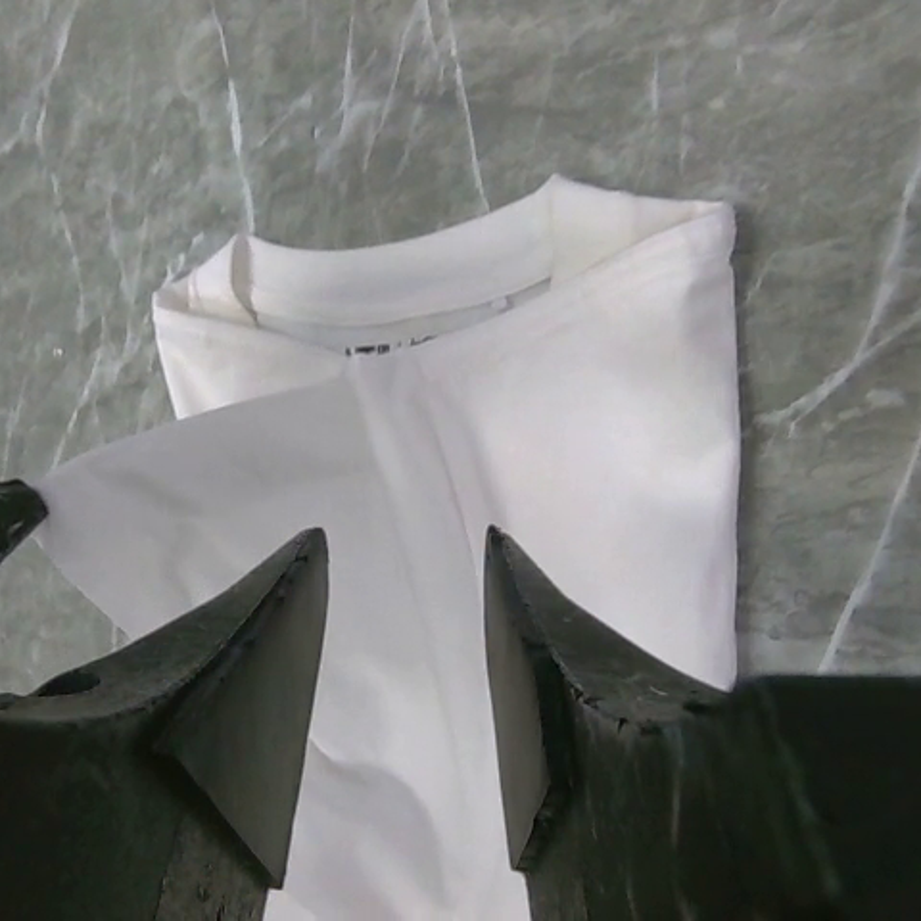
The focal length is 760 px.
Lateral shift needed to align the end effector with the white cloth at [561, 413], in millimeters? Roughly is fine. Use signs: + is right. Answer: 49
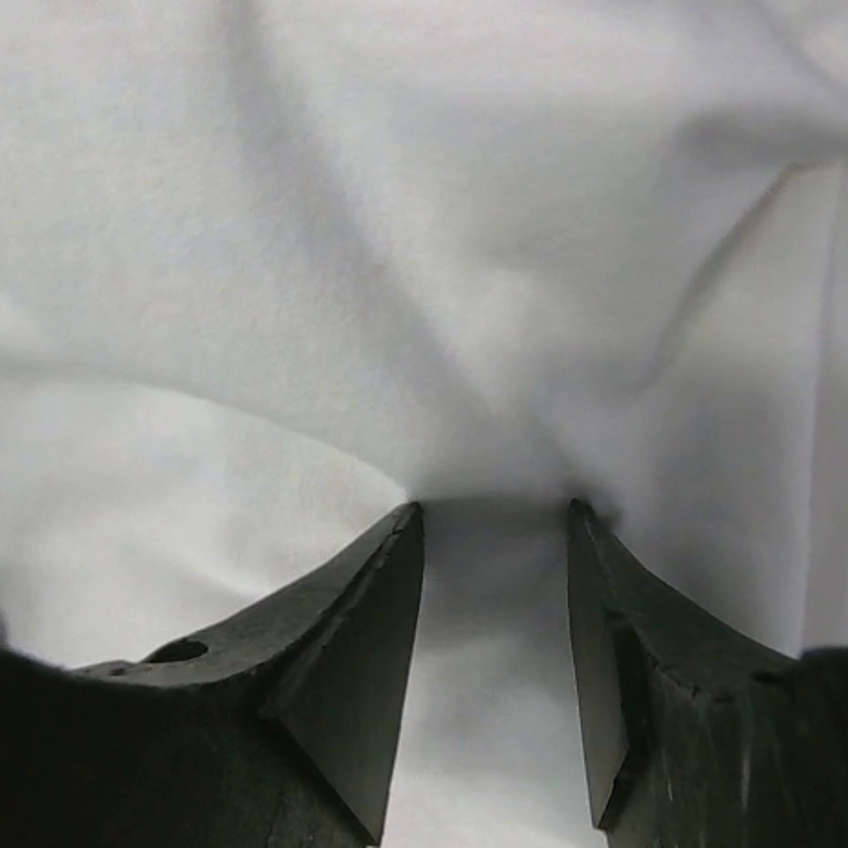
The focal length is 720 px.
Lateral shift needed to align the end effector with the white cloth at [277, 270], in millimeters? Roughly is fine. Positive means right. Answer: -41
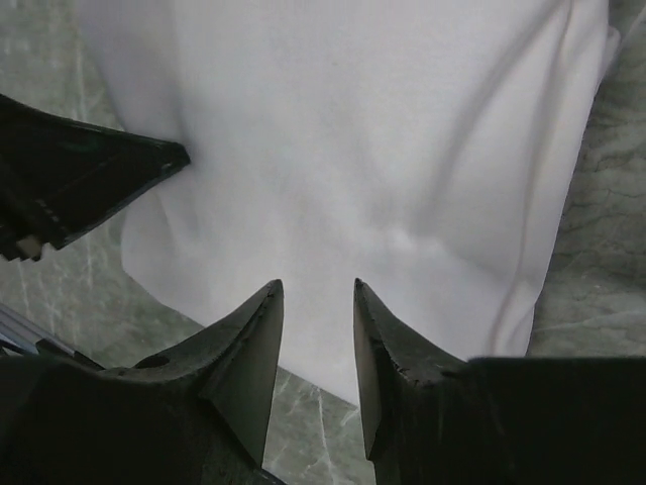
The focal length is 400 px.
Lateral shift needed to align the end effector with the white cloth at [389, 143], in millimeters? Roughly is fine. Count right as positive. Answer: 30
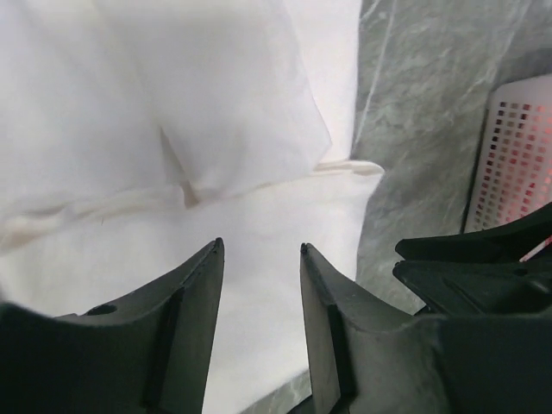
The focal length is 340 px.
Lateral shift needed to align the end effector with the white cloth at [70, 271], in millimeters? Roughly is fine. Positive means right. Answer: -108
